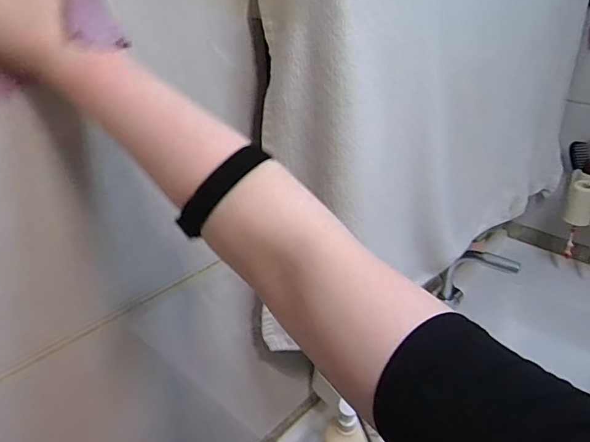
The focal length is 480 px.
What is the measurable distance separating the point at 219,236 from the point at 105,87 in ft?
0.440

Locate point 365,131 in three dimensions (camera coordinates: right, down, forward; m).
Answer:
(0.085, -0.107, 0.566)

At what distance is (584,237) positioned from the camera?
1.229 meters

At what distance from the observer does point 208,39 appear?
1.699 ft

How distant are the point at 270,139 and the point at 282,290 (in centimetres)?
27.6

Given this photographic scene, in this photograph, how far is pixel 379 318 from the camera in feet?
0.949

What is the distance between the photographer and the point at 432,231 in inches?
30.51

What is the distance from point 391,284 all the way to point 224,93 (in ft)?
1.088

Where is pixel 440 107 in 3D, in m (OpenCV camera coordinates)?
(0.221, -0.171, 0.711)

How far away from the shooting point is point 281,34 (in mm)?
517

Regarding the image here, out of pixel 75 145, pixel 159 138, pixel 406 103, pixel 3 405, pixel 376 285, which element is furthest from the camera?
pixel 406 103

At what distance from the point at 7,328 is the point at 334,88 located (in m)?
0.402

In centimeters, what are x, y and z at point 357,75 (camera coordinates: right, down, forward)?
(6.9, -16.0, 52.3)

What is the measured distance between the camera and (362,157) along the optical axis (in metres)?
0.572

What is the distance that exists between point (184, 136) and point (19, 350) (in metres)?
0.307

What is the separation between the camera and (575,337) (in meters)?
1.183

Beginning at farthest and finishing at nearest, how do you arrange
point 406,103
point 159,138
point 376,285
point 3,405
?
point 406,103, point 3,405, point 159,138, point 376,285

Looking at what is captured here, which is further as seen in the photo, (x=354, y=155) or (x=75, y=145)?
(x=354, y=155)

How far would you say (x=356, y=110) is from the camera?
538 millimetres

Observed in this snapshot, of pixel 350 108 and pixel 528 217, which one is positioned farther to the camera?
pixel 528 217

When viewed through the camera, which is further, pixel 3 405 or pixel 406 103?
pixel 406 103

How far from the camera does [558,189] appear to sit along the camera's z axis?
4.075 feet

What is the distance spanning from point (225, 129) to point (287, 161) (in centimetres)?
20.3
